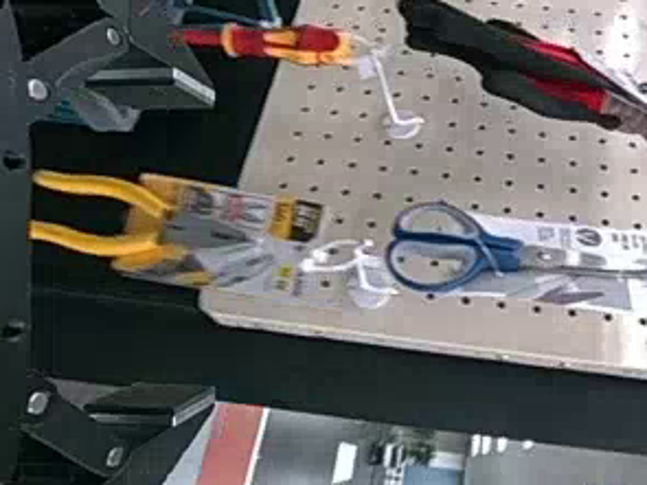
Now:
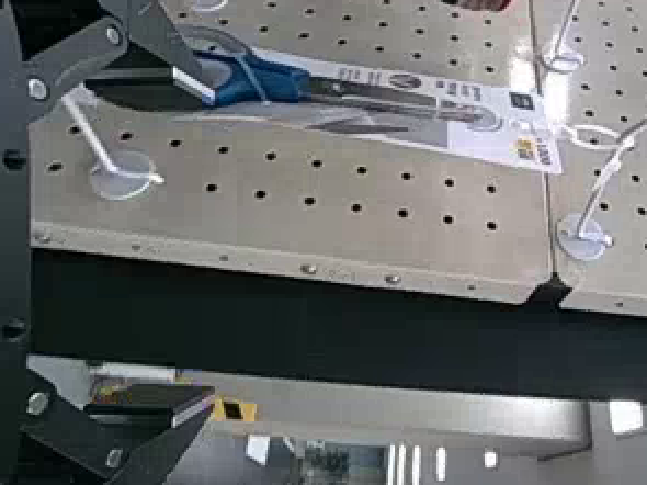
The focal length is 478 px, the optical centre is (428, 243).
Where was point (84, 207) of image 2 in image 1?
[348, 314]
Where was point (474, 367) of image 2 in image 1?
[628, 432]
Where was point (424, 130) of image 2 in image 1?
[613, 293]
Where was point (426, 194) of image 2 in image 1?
hidden
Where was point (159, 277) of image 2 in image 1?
[392, 357]
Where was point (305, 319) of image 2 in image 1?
[498, 391]
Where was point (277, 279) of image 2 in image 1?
[474, 359]
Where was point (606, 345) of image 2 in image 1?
out of view
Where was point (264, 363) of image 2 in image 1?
[471, 424]
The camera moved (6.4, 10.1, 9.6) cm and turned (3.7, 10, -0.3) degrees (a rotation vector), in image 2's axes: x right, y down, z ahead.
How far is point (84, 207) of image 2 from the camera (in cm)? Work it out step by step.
In image 1: (348, 314)
Lens distortion: small
With the camera's turn undone = (348, 314) rotated by (-3.7, -10, 0.3) degrees = (257, 349)
Parallax in x = 257 - 84 = 173 px
Pixels from centre = 257 - 428 = -171 px
Depth = (focal length * move right - pixels from centre * move ahead) / parallax = (478 * 6.4 - (-171) * 9.6) / 173 = (3059.2 - (-1641.6)) / 173 = 4700.8 / 173 = 27.2 cm
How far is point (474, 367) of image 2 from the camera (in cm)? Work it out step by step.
In image 1: (628, 432)
Lens distortion: small
With the camera's turn undone = (628, 432) rotated by (-3.7, -10, 0.3) degrees = (539, 458)
Parallax in y = 458 - 367 = 91 px
Pixels from centre = 458 - 243 = 215 px
Depth = (focal length * move down - pixels from centre * move ahead) / parallax = (478 * 10.1 - 215 * 9.6) / 91 = (4827.8 - 2064) / 91 = 2763.8 / 91 = 30.4 cm
